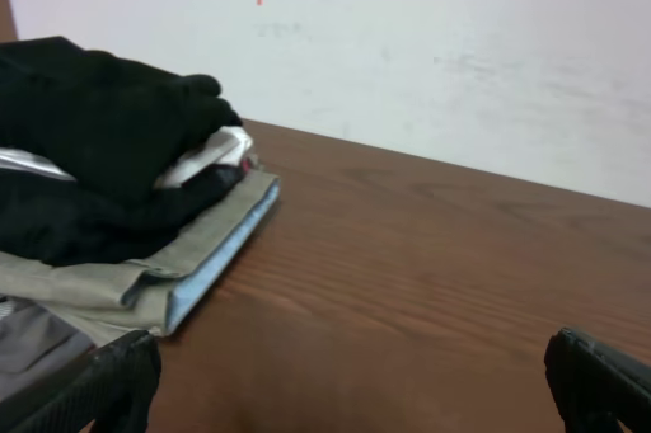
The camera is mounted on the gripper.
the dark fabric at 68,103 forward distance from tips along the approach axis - 21.5 cm
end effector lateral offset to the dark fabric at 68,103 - 19.9 cm to the left
